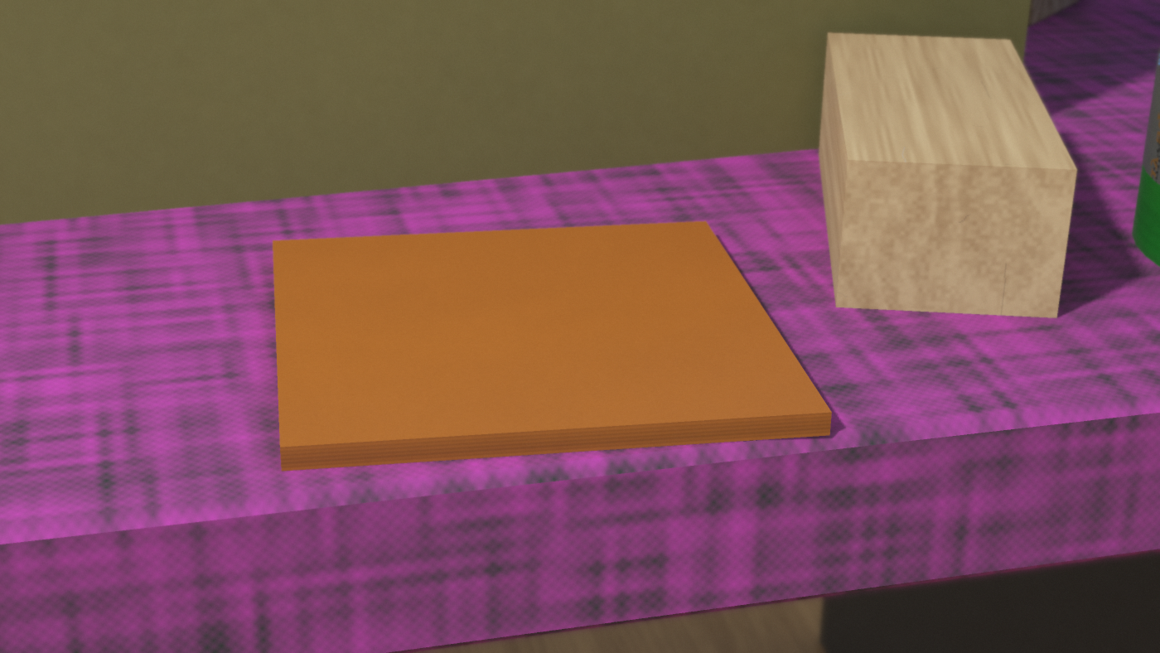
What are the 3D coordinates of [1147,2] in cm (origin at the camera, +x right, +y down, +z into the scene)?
(16.9, -9.6, 53.3)

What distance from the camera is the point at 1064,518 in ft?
0.957

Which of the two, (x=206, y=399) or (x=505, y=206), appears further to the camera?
(x=505, y=206)

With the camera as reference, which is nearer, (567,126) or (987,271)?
(987,271)

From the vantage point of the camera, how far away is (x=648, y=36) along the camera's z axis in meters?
0.378

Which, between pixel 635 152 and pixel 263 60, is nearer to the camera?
pixel 263 60

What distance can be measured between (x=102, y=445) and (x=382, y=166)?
4.68 inches

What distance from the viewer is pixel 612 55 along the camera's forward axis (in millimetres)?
377

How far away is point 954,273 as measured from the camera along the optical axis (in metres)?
0.315

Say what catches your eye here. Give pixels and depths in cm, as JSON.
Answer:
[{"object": "block", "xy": [941, 177], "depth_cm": 30.8}]

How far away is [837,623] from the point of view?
4.806ft

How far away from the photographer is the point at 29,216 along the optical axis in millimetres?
351

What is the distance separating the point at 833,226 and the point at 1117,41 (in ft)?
0.635

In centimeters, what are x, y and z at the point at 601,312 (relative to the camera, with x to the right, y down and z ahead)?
(0.4, -0.2, 30.6)

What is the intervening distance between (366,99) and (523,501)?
128 millimetres

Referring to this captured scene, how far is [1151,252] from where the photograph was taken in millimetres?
343

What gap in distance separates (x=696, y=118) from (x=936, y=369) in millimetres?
111

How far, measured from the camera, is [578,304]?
30.9cm
